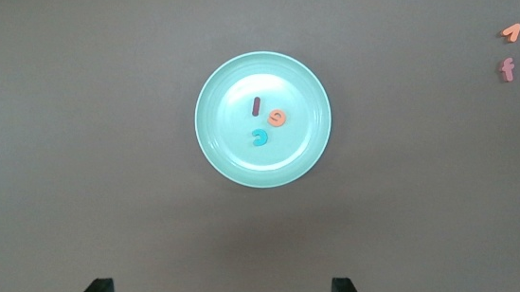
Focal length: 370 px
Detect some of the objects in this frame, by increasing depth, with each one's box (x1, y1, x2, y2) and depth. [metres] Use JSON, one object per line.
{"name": "orange number", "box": [268, 109, 286, 127], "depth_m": 0.548}
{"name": "blue plate", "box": [195, 52, 332, 188], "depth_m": 0.550}

